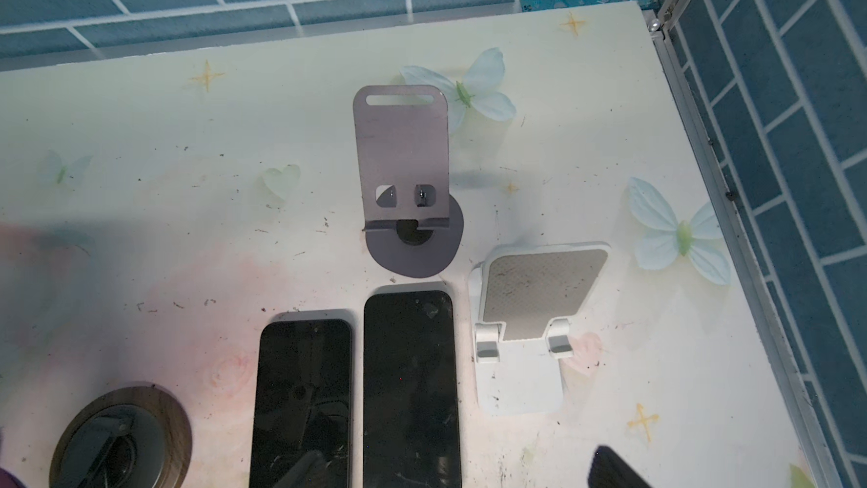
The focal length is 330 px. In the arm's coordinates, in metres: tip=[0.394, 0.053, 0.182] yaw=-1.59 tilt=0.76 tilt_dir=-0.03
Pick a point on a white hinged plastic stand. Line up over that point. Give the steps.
White hinged plastic stand: at (528, 285)
Spot straight below the gripper: (448, 413)
Offset right in the picture ≈ 0.044 m
Offset up in the picture ≈ 0.070 m
Picture right, in the arm's axes = (cos(yaw), sin(yaw)) = (cos(-1.59), sin(-1.59)) = (-0.019, -1.000)
Picture up, in the arm's axes = (-sin(yaw), cos(yaw)) = (1.000, -0.019)
Move = offset right * picture right + offset up * picture up = 0.044 * (-0.019, -1.000) + 0.070 * (1.000, -0.019) = (0.069, -0.045) m
Goal = tip + move = (0.394, 0.053) + (0.069, -0.045) = (0.463, 0.008) m
Distance to move = sqrt(0.069^2 + (-0.045)^2) = 0.082 m
Lined up to begin with (within 0.02 m)? 0.082 >= 0.02, so no
